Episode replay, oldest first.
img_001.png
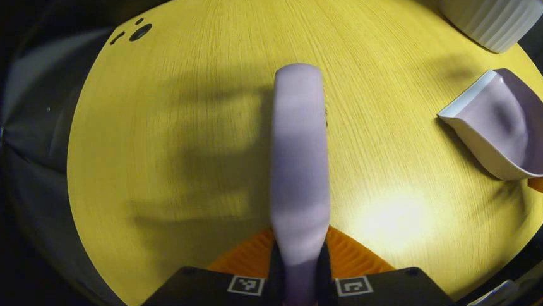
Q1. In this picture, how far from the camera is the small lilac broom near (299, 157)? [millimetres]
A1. The small lilac broom near (299, 157) sits about 111 mm away.

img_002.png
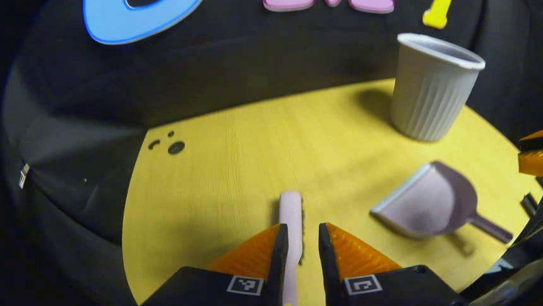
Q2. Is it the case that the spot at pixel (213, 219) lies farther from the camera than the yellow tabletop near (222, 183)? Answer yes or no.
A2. no

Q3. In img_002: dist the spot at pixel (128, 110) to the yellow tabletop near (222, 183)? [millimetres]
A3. Estimated: 342 mm.

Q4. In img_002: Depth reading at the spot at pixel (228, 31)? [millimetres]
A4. Estimated at 344 mm.

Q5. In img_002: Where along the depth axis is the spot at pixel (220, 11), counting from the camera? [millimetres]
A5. Maybe 299 mm.

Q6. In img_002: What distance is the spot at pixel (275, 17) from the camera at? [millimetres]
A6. Roughly 336 mm from the viewpoint.

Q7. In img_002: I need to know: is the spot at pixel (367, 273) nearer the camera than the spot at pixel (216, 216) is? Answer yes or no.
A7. yes

